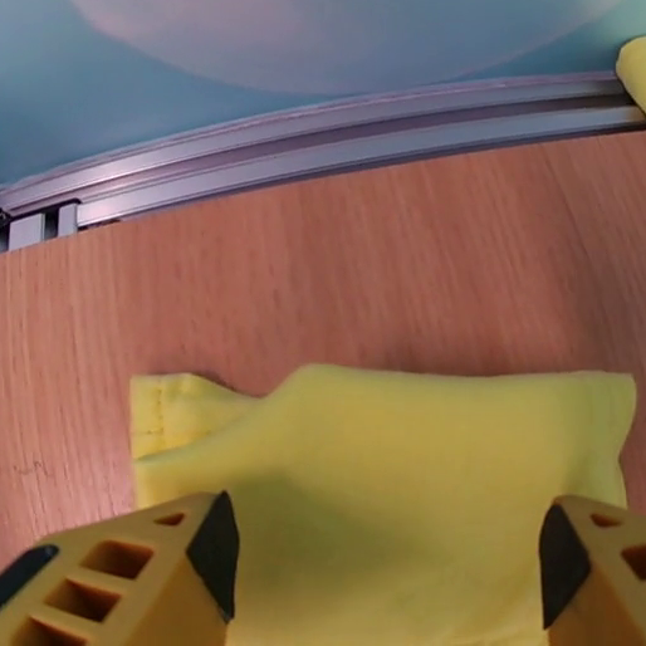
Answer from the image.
Q: Does the ray from the fingers go within 2 centimetres of the near-leg hem at column 426, row 436? (yes/no)
A: Yes
Q: From the tips of the fingers, how far forward along the approach axis is the near-leg hem at column 426, row 436?
A: Approximately 3.1 centimetres
